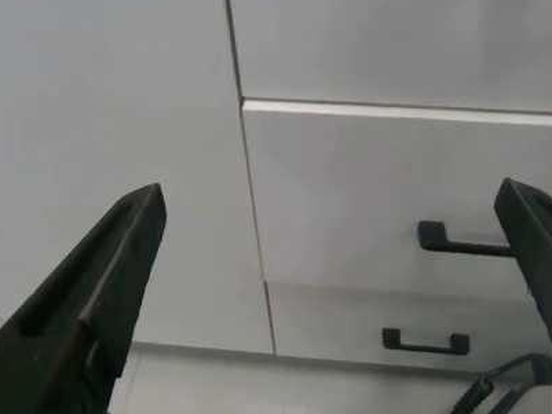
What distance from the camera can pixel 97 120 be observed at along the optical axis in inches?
12.72

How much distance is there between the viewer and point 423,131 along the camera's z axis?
11.25 inches

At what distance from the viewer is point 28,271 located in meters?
0.516

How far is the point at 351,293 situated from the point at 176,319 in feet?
0.755

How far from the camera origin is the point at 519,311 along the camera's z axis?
469 millimetres

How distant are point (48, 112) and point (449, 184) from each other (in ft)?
0.945

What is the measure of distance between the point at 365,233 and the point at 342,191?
5.5 cm

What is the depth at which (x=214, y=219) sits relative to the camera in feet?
1.270

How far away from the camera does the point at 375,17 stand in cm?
24.1

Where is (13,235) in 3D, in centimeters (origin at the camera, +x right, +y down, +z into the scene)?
(-26.4, 2.9, 46.2)

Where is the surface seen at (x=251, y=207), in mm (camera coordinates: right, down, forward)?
(-20, 0, 368)

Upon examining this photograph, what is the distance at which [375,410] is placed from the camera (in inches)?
27.07

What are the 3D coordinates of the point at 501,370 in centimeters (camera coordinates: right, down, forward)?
(31.4, 22.8, 60.1)

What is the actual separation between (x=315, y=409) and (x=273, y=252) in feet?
1.316

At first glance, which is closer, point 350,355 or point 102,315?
point 102,315

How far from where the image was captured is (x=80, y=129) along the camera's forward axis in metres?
0.333

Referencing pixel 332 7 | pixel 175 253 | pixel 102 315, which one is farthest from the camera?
pixel 175 253

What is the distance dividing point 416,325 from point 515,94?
1.072 feet

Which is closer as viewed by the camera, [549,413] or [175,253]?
[175,253]

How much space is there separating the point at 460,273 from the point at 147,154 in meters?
0.290

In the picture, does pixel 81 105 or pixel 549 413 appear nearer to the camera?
pixel 81 105

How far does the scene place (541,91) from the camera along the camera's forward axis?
26.0 cm

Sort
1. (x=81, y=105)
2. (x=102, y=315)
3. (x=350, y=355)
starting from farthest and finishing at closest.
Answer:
(x=350, y=355)
(x=81, y=105)
(x=102, y=315)
